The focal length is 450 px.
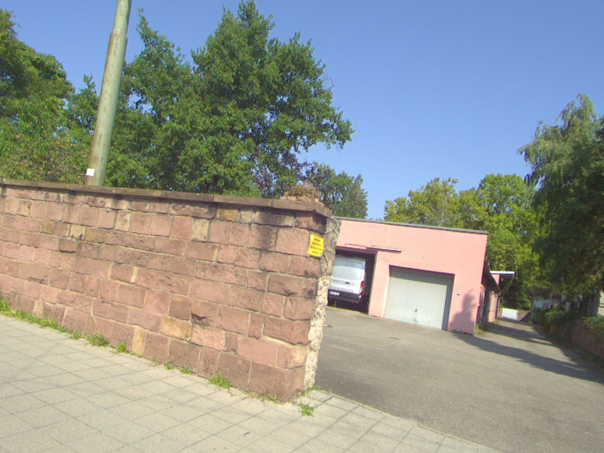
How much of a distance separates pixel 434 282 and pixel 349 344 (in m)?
10.8

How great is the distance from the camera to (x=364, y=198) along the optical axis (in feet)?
173

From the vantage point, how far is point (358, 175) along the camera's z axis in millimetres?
53606

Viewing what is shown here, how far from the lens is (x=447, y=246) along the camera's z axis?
62.3 feet

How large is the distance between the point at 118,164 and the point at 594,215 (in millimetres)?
23110

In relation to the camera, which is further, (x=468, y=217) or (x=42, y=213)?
(x=468, y=217)

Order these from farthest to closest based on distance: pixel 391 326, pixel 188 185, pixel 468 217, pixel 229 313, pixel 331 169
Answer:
pixel 468 217 → pixel 331 169 → pixel 188 185 → pixel 391 326 → pixel 229 313

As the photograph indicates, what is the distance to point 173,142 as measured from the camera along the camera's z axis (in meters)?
23.5

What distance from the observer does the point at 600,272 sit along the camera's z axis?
21797 millimetres

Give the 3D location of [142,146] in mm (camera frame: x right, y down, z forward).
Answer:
(-9086, -4365, 25620)

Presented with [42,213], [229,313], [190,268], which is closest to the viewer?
[229,313]

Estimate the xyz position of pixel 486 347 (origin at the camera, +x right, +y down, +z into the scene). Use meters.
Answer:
(6.01, 3.81, 14.77)

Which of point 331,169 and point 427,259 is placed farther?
point 331,169

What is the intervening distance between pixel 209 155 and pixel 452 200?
62.8 metres

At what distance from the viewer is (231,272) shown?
4884 mm

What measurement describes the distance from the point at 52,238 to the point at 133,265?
1.64 meters

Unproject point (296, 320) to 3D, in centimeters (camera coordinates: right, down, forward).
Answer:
(-6, 90, 443)

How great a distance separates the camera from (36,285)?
6278 mm

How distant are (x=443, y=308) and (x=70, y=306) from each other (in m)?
16.1

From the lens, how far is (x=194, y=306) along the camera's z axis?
4.99 meters

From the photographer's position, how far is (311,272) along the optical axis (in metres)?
4.61

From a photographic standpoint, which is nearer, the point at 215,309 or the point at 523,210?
the point at 215,309

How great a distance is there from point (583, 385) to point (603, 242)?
13.5 metres
